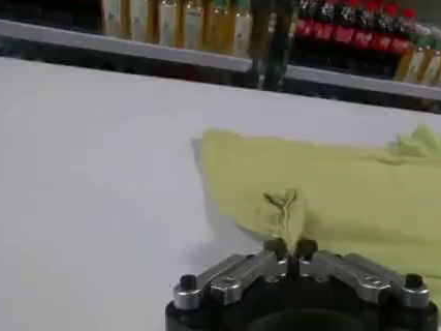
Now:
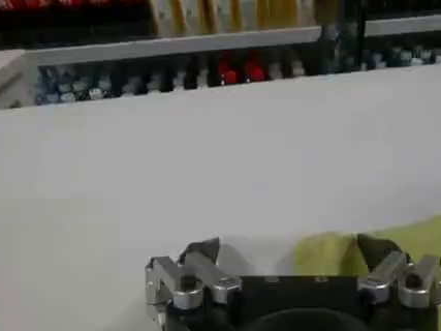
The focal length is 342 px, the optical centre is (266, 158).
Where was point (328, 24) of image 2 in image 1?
[258, 60]
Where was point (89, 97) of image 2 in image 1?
hidden
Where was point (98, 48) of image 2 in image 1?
[42, 29]
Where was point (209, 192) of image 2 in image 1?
[106, 134]
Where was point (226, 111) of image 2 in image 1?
[141, 90]
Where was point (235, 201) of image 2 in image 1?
[125, 142]
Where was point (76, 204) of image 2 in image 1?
out of view
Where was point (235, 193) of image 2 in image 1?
[127, 138]
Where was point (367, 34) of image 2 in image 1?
[287, 76]
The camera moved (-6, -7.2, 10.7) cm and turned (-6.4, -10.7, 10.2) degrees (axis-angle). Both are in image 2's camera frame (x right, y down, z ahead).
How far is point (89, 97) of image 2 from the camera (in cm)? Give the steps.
Match in image 1: hidden, so can't triangulate
Depth ≈ 95.2 cm
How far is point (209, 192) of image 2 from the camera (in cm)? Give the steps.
Match in image 1: (106, 134)
Lens distortion: small
With the camera's turn undone = (106, 134) rotated by (6.4, 10.7, -10.2) degrees = (172, 120)
Parallax in y = 120 - 192 = -72 px
Pixels from centre = 120 - 158 = -38 px
Depth = (focal length · move down - pixels from centre · move ahead) / parallax = (342 · (-7.2) - (-38) · 10.7) / (-72) = (-2462.4 - (-406.6)) / (-72) = -2055.8 / (-72) = 28.6 cm
